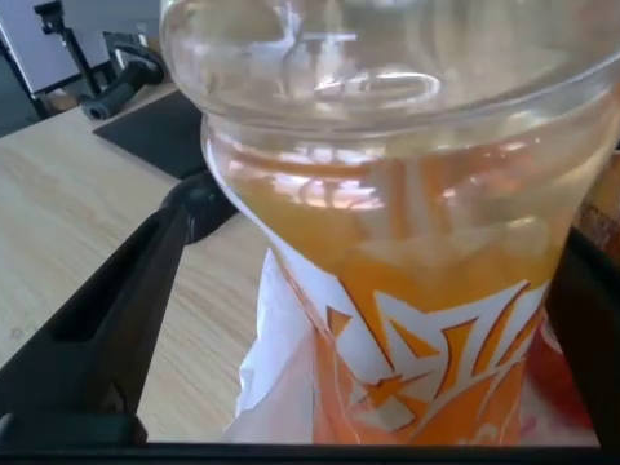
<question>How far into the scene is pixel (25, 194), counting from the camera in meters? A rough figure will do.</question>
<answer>Its depth is about 0.45 m.</answer>
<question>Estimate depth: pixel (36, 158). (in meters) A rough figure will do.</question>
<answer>Approximately 0.52 m.</answer>
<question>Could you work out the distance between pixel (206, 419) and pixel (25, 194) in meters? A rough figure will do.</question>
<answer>It comes to 0.37 m.</answer>
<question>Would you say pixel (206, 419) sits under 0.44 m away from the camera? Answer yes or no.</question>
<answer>yes</answer>
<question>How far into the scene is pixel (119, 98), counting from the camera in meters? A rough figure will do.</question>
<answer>That's 0.59 m.</answer>
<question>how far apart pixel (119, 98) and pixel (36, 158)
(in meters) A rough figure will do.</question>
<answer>Best guess: 0.14 m.</answer>
